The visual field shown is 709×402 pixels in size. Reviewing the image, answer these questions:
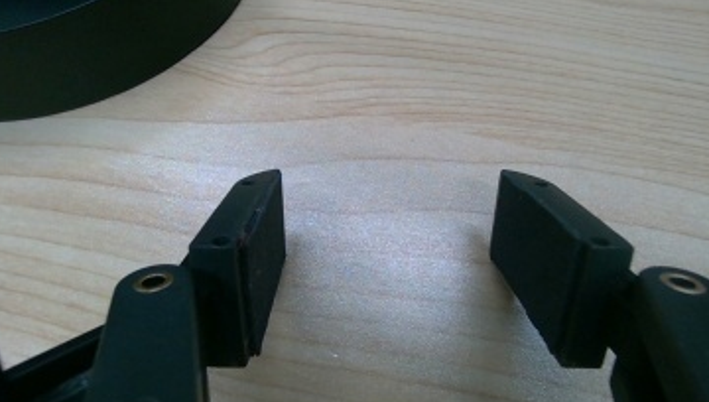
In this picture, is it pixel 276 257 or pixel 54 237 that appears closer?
pixel 276 257

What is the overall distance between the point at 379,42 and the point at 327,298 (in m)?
0.088

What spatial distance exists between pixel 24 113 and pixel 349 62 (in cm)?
10.0

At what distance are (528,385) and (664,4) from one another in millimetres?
148

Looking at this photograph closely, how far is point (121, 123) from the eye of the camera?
128 millimetres

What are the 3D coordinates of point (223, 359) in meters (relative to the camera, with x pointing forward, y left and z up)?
(0.070, 0.021, -0.026)

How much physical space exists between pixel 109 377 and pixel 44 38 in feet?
0.332

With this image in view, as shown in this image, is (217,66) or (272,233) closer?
(272,233)

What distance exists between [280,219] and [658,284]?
0.067 m

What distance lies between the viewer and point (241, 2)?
153mm

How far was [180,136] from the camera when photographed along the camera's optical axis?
0.412 ft

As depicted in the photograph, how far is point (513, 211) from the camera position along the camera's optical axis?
0.086m

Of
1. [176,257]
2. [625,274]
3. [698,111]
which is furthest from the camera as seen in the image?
[698,111]

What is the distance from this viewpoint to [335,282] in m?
0.107

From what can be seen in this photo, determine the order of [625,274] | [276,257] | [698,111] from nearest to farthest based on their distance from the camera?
[625,274]
[276,257]
[698,111]

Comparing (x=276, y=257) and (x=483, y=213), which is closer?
(x=276, y=257)

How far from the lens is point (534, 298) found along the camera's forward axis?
7.9 centimetres

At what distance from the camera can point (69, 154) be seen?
123 millimetres

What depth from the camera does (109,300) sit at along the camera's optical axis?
0.104 m

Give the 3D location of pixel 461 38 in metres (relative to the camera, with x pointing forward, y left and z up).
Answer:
(0.146, -0.037, 0.056)

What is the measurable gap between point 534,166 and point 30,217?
0.139m

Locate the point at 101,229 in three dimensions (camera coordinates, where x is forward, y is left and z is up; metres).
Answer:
(0.112, 0.066, -0.007)

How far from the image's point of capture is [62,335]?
0.328ft
